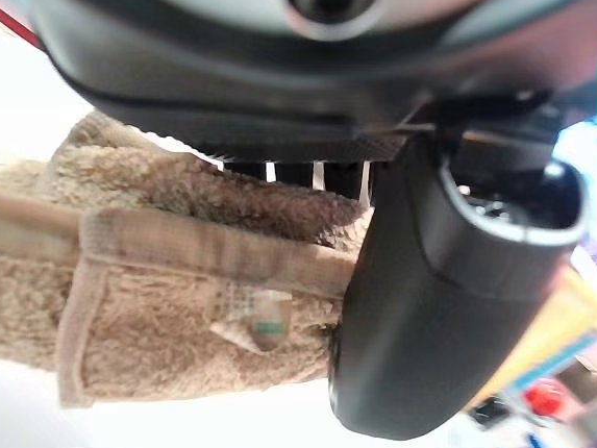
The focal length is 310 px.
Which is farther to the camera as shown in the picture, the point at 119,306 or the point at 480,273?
the point at 119,306

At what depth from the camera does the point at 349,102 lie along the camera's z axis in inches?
2.10

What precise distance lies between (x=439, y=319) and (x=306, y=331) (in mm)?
38

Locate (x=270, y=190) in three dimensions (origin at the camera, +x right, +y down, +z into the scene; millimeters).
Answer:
(-8, -10, 91)

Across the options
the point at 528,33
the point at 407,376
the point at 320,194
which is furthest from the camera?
the point at 320,194

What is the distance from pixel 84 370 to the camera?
0.08 meters

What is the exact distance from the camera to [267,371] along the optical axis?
0.09 m

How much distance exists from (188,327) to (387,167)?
63 mm

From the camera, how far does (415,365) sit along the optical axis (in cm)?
6.5

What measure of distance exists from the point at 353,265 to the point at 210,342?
0.04 metres

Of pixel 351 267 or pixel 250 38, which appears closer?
pixel 250 38

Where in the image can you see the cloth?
[167, 283]

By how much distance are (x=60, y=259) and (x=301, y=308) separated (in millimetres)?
59

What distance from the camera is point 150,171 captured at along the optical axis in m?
0.09

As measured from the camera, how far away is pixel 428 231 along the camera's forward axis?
0.179 ft

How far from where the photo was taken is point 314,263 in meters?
0.08

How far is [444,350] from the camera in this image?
6.1 cm

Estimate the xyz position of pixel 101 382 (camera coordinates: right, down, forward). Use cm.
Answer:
(-4.8, 3.9, 7.6)
